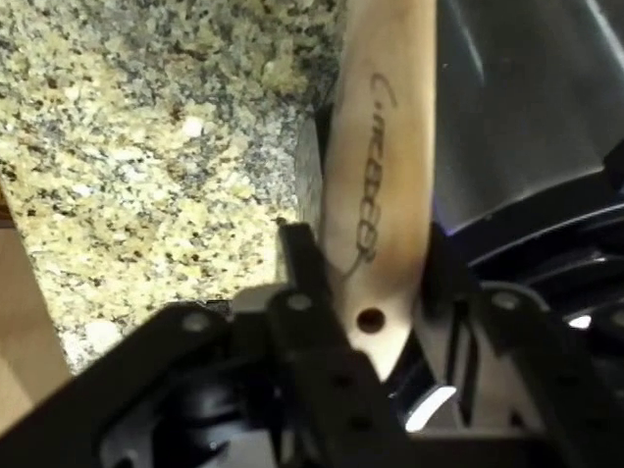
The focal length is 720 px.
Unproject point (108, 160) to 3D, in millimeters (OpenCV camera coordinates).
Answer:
(-132, -48, 456)

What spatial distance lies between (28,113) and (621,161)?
0.331 metres

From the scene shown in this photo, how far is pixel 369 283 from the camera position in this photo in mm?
151

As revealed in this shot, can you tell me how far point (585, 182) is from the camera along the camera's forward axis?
237 millimetres

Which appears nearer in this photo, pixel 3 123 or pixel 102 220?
pixel 3 123

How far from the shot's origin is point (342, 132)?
15.2 cm

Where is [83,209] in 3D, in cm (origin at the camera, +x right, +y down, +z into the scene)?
(-15.9, -1.7, 48.9)

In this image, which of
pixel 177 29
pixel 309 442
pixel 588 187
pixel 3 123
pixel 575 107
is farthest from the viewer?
pixel 3 123

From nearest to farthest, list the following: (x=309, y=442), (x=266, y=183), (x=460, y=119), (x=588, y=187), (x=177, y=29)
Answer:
(x=309, y=442) → (x=588, y=187) → (x=460, y=119) → (x=177, y=29) → (x=266, y=183)

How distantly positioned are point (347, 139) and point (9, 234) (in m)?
1.662

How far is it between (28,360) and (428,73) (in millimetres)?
1411

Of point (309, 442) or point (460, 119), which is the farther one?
point (460, 119)

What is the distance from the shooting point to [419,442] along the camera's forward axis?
9.8 centimetres

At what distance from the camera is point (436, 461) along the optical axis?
0.095 m

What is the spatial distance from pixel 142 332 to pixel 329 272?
0.163ft

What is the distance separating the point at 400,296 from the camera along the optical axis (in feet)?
0.505

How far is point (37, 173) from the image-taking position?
459 mm

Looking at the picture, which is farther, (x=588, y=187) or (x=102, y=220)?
(x=102, y=220)

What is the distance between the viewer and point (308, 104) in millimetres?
434

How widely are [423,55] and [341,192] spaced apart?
0.106 ft

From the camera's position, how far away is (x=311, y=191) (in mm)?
334

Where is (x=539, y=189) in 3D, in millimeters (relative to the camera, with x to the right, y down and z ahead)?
(73, -15, 243)

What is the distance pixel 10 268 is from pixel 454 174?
1495 mm
